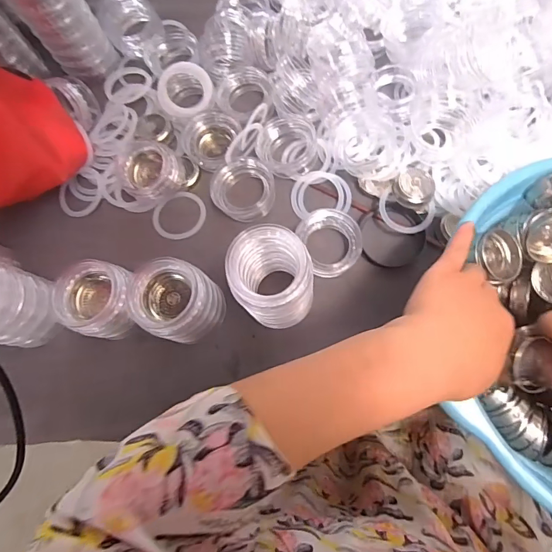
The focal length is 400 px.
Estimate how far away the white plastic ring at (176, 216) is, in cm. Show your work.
Opposite edges: (152, 216), (206, 216)
Real size ≈ 6.2 cm
Apparent size = 206 - 152 = 54 px
Distance = focal length × real size / apparent size = 400 × 6.2 / 54 = 45.9 cm
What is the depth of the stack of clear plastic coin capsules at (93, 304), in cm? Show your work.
Opposite edges: (53, 300), (127, 300)
Real size ≈ 7.3 cm
Apparent size = 127 - 53 = 74 px
Distance = focal length × real size / apparent size = 400 × 7.3 / 74 = 39.5 cm
